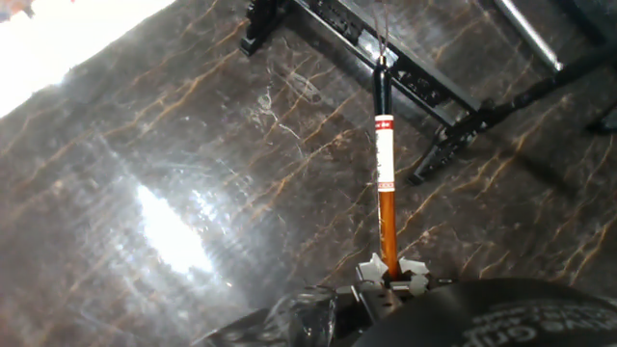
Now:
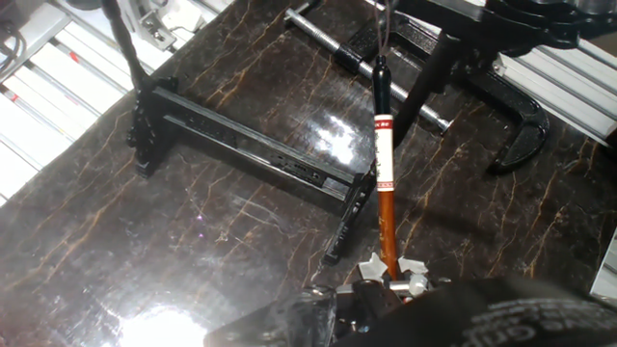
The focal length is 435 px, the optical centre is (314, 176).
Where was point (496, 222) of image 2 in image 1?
[581, 179]
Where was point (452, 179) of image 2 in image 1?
[551, 128]
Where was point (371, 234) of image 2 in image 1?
[458, 164]
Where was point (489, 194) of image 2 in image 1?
[582, 151]
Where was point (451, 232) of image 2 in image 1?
[536, 180]
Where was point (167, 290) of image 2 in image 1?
[254, 172]
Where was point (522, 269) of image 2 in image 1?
[594, 229]
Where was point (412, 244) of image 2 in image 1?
[496, 182]
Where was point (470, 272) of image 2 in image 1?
[545, 221]
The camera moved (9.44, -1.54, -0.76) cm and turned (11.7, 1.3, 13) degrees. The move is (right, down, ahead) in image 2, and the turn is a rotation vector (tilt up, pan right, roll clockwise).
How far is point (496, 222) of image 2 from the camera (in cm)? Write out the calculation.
Match in image 1: (581, 179)
Lens distortion: small
Without the rotation = (581, 179) rotated by (-11.7, -1.3, -13) degrees = (574, 208)
Parallax in x = 574 - 496 = 78 px
Pixels from centre = 574 - 314 = 260 px
Depth = (focal length · move right - pixels from centre · move ahead) / parallax = (435 · 9.44 - 260 · (-0.76)) / 78 = (4106.4 - (-197.6)) / 78 = 4304 / 78 = 55.2 cm
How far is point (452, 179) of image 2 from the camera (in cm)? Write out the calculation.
Match in image 1: (551, 128)
Lens distortion: small
Without the rotation = (551, 128) rotated by (-11.7, -1.3, -13) degrees = (529, 167)
Parallax in x = 529 - 452 = 77 px
Pixels from centre = 529 - 314 = 215 px
Depth = (focal length · move right - pixels from centre · move ahead) / parallax = (435 · 9.44 - 215 · (-0.76)) / 77 = (4106.4 - (-163.4)) / 77 = 4269.8 / 77 = 55.5 cm
